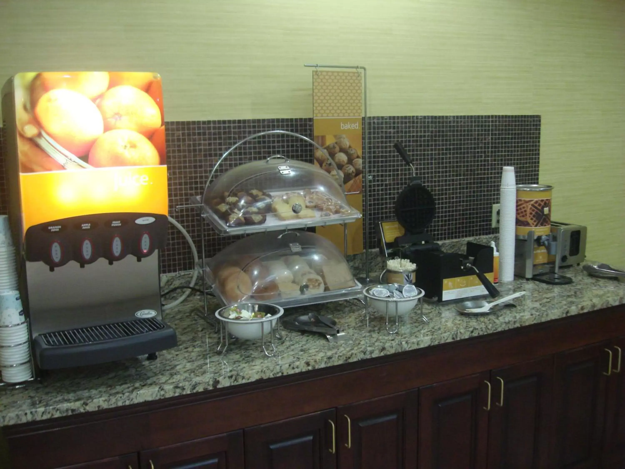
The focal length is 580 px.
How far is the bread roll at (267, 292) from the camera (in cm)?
182.0
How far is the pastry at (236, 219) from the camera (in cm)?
175.5
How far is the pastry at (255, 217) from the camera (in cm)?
177.7
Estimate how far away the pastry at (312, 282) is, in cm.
186.8
